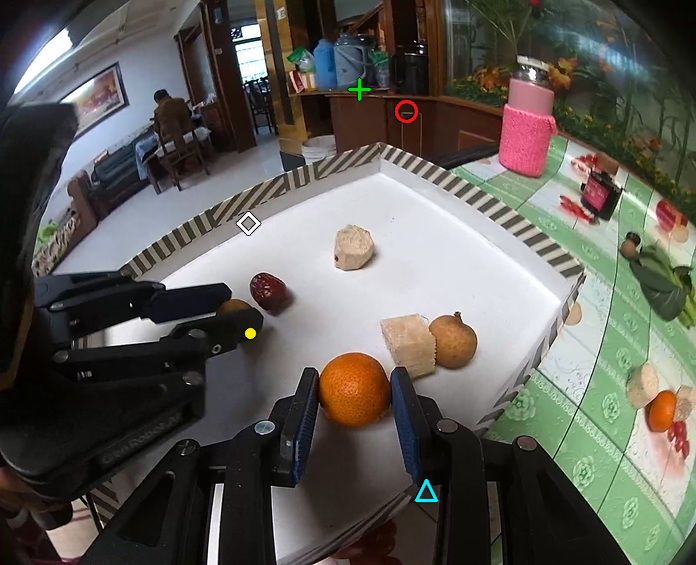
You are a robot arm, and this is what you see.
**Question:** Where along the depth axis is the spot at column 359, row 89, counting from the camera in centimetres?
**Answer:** About 106.3 cm.

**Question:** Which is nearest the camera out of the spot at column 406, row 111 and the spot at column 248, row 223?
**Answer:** The spot at column 248, row 223.

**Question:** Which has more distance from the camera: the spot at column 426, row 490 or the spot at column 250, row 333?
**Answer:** The spot at column 250, row 333.

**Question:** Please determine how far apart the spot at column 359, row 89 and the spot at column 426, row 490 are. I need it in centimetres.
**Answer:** About 157.0 cm.

